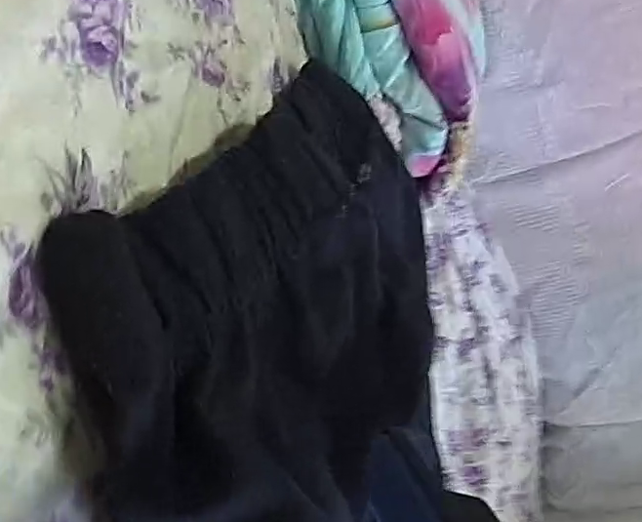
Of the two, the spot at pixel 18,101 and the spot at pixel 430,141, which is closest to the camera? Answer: the spot at pixel 18,101
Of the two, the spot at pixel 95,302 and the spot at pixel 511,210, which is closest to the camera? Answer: the spot at pixel 95,302
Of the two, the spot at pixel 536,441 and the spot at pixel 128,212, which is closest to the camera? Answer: the spot at pixel 128,212
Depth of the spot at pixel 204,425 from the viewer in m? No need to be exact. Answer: 0.15 metres
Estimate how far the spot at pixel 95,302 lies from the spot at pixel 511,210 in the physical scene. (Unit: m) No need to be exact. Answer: 0.80 metres
